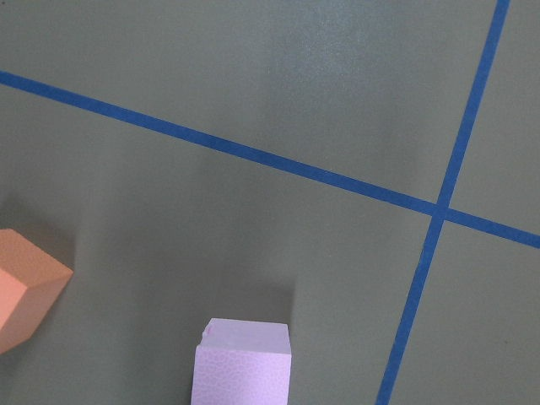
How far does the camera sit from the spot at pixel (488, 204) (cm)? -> about 31.1 cm
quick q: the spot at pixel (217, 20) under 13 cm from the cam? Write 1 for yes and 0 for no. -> 0
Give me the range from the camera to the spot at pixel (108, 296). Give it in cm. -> about 30.7 cm
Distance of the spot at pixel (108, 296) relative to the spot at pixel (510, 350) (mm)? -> about 324 mm
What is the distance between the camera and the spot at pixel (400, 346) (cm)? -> about 31.0 cm
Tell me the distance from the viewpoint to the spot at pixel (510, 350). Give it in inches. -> about 12.2 in
